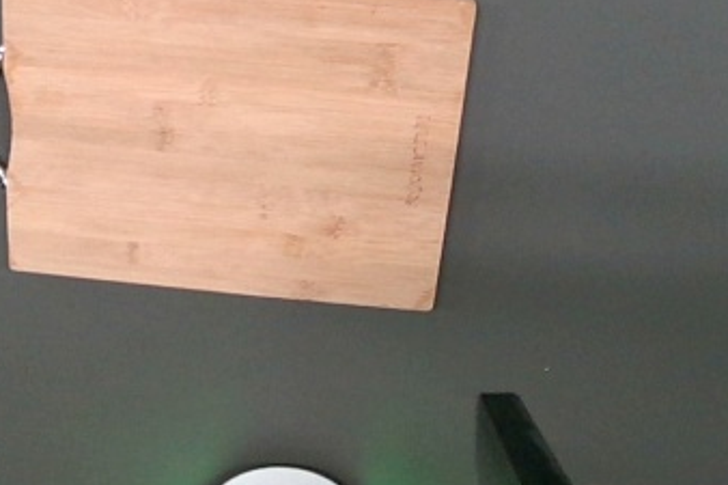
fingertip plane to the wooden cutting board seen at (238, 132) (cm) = 44.4
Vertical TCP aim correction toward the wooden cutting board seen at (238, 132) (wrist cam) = up
